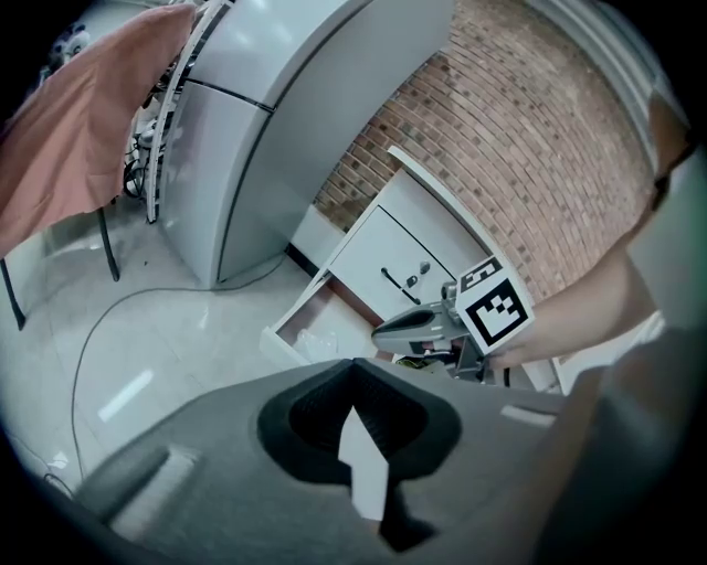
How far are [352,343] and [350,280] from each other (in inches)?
9.08

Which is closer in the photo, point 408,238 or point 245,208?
point 408,238

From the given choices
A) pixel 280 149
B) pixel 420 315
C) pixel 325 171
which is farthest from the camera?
pixel 325 171

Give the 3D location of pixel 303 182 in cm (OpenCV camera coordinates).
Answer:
(-21.7, -42.2, 64.3)

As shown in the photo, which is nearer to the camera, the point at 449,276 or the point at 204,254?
the point at 449,276

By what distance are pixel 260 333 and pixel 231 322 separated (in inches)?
5.11

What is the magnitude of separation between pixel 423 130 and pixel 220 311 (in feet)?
4.011

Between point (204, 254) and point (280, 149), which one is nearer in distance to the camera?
point (280, 149)

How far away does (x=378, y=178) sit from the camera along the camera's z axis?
0.765m

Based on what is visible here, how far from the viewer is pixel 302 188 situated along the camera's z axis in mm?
671

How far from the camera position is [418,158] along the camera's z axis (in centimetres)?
66.6

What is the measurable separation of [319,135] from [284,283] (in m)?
0.736

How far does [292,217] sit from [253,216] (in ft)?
0.977

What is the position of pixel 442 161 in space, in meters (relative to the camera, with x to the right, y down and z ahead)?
(0.418, -0.563, 0.637)

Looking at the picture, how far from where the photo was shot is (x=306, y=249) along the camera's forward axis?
1.013m

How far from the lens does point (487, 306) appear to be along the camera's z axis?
0.422 feet

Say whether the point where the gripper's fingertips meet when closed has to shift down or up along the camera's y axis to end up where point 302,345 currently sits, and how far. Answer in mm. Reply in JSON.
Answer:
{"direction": "down", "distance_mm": 121}

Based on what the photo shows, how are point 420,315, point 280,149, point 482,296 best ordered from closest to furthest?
1. point 482,296
2. point 420,315
3. point 280,149

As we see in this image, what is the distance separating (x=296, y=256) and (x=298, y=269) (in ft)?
0.291

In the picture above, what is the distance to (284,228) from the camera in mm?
829

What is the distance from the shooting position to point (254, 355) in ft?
1.901

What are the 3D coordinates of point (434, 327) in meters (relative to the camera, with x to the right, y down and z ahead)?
(0.095, 0.055, 0.181)

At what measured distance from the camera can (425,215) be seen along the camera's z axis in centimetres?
29.0

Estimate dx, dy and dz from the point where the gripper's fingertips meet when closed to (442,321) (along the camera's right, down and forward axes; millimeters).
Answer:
(98, -4, 73)

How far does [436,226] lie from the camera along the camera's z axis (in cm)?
29.1

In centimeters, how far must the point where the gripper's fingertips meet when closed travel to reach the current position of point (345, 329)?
43.2

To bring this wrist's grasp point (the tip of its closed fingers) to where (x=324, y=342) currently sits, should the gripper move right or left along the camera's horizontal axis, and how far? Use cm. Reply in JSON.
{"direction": "left", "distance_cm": 9.2}
